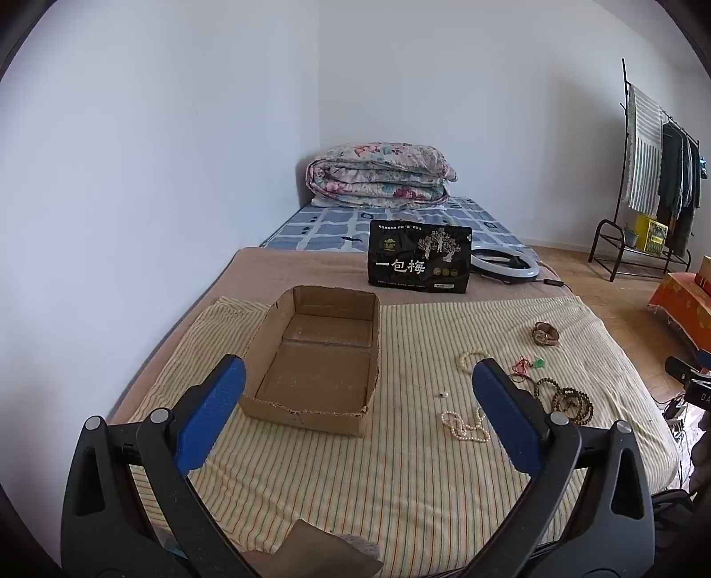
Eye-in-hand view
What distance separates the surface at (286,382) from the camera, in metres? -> 0.373
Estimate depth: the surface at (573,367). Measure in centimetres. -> 36.8
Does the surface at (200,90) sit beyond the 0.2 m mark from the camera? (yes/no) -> Yes
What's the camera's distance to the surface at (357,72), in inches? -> 54.4
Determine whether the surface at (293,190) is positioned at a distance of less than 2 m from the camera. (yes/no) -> Yes
